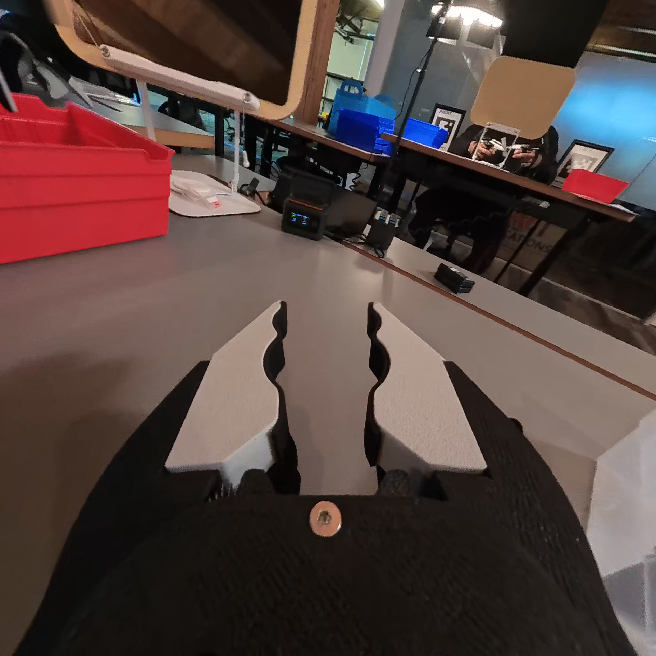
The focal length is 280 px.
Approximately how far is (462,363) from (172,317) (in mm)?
308

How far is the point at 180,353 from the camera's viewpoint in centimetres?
22.5

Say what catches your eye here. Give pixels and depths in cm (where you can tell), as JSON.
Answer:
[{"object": "clear packet", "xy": [209, 199]}, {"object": "black block", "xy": [454, 276], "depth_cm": 46.4}, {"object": "lit screen", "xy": [301, 218], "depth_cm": 46.5}, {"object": "red bin", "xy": [81, 184], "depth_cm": 26.0}, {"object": "white box", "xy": [625, 496], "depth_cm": 18.6}, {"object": "grey table", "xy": [213, 284], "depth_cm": 31.1}]

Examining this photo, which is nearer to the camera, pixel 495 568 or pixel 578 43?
pixel 495 568

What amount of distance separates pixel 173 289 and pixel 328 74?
4.588m

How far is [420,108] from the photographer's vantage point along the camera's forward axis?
314.3 centimetres

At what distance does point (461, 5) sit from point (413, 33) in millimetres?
2585

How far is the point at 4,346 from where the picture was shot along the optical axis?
0.193 metres

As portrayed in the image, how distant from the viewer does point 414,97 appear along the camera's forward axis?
1.324m

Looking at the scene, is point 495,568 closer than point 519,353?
Yes

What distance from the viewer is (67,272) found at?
0.266 metres

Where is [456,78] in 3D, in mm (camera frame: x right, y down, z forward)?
(1372, -2666, 2944)

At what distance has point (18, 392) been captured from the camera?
172mm

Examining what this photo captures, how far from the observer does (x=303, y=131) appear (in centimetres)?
173.5

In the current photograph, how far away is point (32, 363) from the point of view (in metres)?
0.189

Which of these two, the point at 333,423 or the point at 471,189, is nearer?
the point at 333,423

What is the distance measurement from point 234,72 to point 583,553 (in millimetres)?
584

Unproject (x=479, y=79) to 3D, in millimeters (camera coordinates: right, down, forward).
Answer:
(1520, -2491, 2754)
